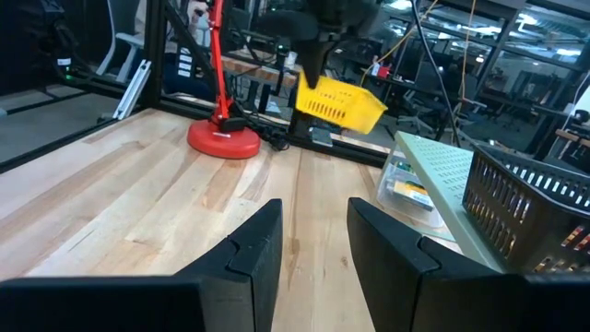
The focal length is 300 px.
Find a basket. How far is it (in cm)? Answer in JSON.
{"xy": [341, 102], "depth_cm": 43.3}
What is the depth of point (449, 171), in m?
0.33
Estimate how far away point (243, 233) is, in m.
0.08
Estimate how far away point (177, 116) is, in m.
0.70
